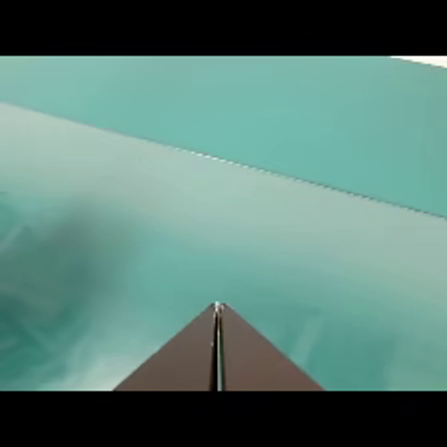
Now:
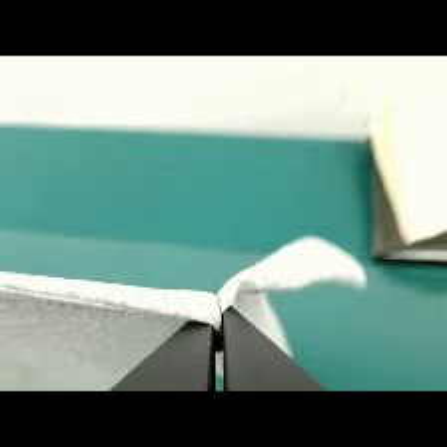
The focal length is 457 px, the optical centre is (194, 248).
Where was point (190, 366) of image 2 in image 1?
on the gripper
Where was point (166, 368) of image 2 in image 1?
on the gripper
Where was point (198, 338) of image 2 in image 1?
on the gripper
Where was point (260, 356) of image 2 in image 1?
on the gripper
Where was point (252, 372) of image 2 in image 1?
on the gripper
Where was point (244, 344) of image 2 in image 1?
on the gripper
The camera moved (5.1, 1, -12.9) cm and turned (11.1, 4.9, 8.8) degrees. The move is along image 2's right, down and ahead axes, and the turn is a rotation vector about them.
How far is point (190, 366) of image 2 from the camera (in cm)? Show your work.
In image 1: it moves with the camera, so can't triangulate
Depth by eye ≈ 11.6 cm
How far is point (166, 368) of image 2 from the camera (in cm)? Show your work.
In image 1: it moves with the camera, so can't triangulate
Depth by eye ≈ 11.5 cm
